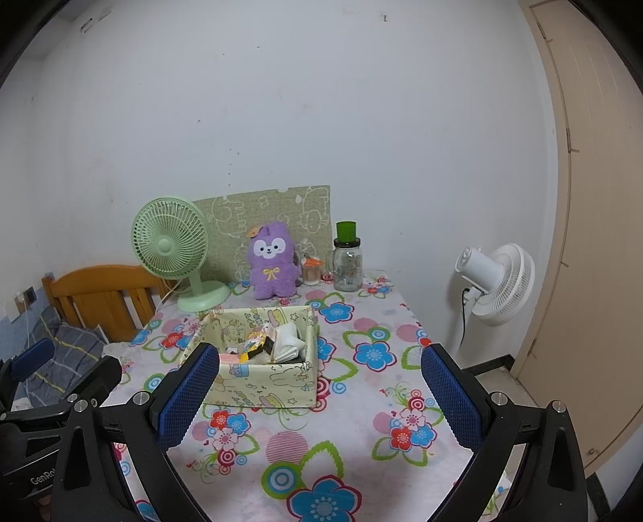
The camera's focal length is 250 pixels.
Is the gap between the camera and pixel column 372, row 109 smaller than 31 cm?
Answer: no
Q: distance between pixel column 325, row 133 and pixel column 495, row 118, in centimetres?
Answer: 67.1 cm
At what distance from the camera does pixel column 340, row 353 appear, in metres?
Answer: 0.459 m
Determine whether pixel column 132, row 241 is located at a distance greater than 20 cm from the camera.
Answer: yes
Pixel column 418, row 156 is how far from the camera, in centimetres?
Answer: 68.5 cm
